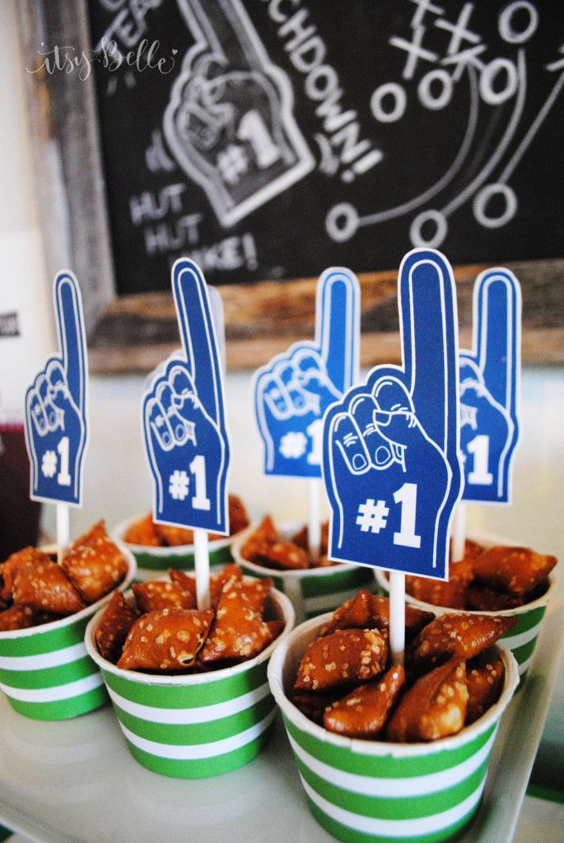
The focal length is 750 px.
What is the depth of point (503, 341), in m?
0.361
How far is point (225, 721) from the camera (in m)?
0.294
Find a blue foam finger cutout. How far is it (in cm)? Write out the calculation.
Position in the image: (401, 438)
Edges: (379, 565), (431, 251)
Apparent size = sqrt((431 - 379)**2 + (565 - 251)**2) = 318 px
Physical size ~ 11.6 cm
Distance from the camera = focal length * physical size / apparent size = 750 * 11.6 / 318 = 27.4 cm
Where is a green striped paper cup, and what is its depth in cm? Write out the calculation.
Position in the image: (195, 708)
Edges: (120, 724), (271, 695)
Apparent size = sqrt((271 - 120)**2 + (724 - 695)**2) = 154 px
Physical size ~ 6.0 cm
Distance from the camera = focal length * physical size / apparent size = 750 * 6.0 / 154 = 29.2 cm
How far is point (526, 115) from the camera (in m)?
0.431
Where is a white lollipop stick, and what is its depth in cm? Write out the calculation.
Position in the image: (397, 617)
Edges: (397, 570), (397, 663)
Apparent size = 663 - 570 = 93 px
Physical size ~ 3.5 cm
Distance from the camera = focal length * physical size / apparent size = 750 * 3.5 / 93 = 28.2 cm
